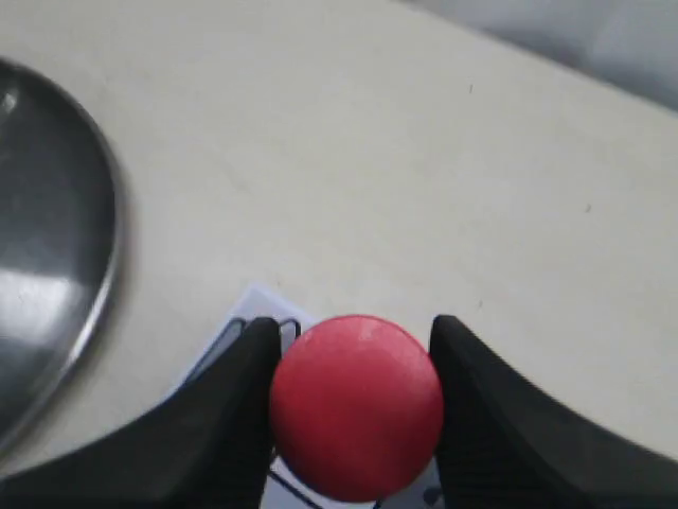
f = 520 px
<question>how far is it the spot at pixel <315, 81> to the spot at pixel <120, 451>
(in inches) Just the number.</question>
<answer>11.2</answer>
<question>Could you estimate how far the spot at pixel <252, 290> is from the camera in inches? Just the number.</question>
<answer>10.3</answer>
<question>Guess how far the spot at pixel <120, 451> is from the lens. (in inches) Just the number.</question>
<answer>2.5</answer>
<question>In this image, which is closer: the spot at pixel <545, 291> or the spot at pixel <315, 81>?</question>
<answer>spot at pixel <545, 291></answer>
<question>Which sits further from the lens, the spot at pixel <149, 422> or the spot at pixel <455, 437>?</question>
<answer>spot at pixel <455, 437></answer>
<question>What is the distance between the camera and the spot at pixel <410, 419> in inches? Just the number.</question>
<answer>3.8</answer>
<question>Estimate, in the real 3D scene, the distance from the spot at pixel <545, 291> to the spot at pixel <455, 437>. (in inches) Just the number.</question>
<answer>7.4</answer>
